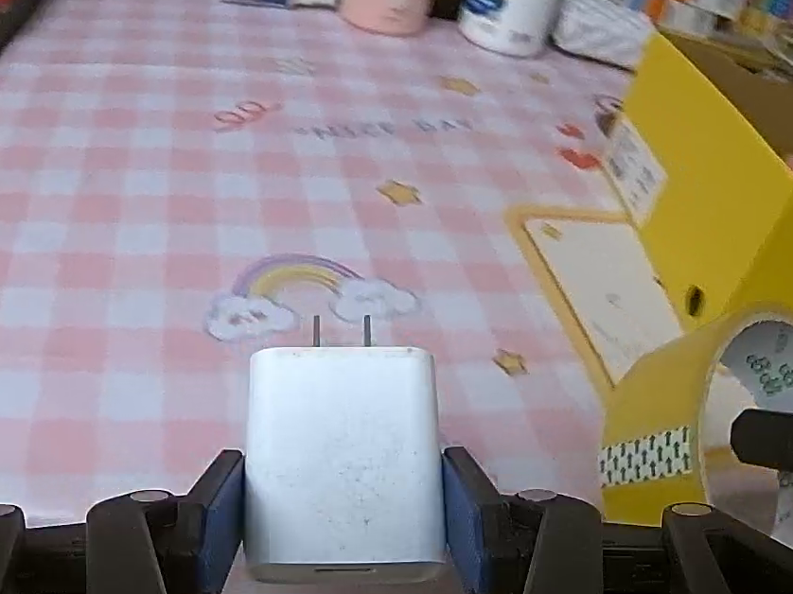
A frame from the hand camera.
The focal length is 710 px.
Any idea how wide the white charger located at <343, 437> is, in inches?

roughly 1.5 in

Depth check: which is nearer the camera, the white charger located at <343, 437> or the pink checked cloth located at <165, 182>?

That would be the white charger.

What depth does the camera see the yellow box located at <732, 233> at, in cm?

Close to 34.7 cm.

